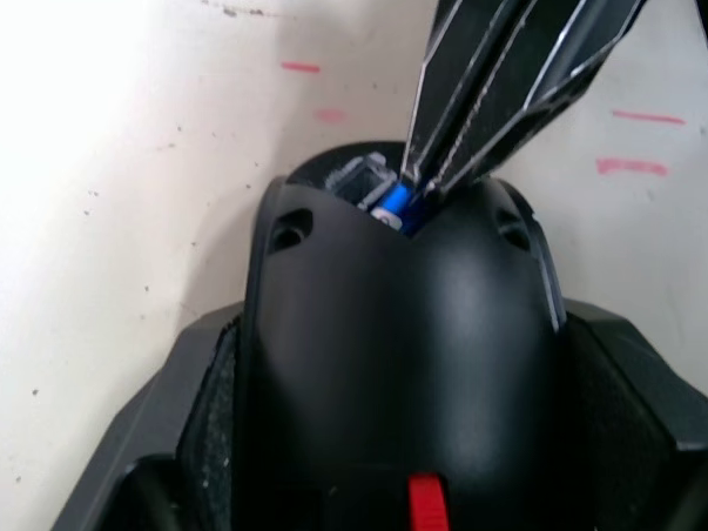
Operator: At what distance from the camera does the spot at pixel (301, 331) appear?
(A) 48 mm
(B) 76 mm
Robot: (B)
Operator: At what distance from the camera does the spot at pixel (444, 194) appear?
(A) 88 mm
(B) 190 mm
Robot: (A)
Operator: At what distance from the camera does the spot at pixel (614, 111) appear?
(A) 94 mm
(B) 63 mm
(C) 141 mm
Robot: (C)
